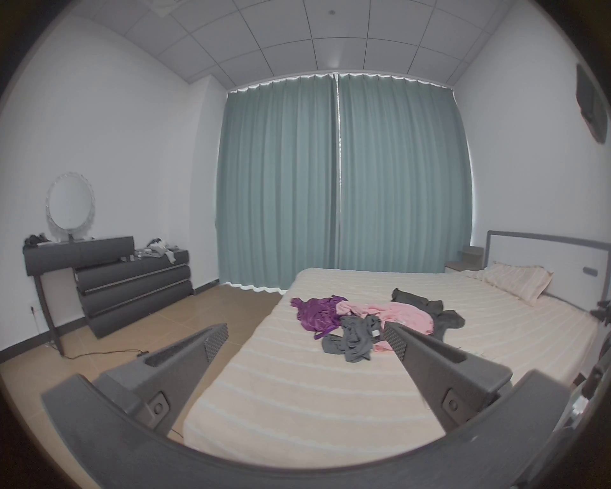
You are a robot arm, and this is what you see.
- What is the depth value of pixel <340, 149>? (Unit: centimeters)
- 166.6 cm
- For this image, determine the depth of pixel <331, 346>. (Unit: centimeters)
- 48.9 cm
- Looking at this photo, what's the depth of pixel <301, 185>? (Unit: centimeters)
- 181.3 cm
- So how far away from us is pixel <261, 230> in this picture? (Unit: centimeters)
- 196.6 cm
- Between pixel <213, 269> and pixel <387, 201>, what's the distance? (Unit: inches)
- 90.3 in
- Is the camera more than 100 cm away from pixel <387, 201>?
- yep
